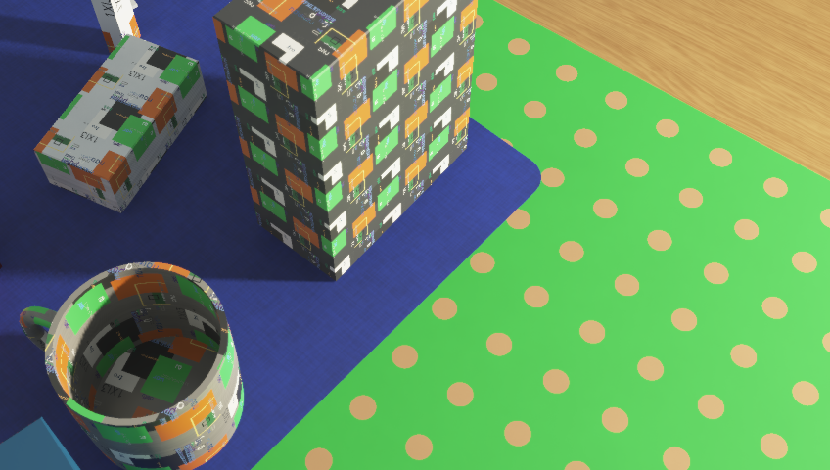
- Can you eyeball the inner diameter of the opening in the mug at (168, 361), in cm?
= 8.8
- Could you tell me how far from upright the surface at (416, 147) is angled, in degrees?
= 0
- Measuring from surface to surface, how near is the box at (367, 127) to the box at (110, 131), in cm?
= 8.5
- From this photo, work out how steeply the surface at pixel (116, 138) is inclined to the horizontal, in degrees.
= 0
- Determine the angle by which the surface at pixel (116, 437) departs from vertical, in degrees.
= 1
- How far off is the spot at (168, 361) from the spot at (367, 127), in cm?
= 19.1
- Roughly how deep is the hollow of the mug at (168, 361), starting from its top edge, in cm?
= 8.0
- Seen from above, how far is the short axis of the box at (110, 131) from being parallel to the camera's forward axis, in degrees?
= 65
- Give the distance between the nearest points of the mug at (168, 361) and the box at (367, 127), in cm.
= 7.8
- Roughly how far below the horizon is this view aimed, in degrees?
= 58
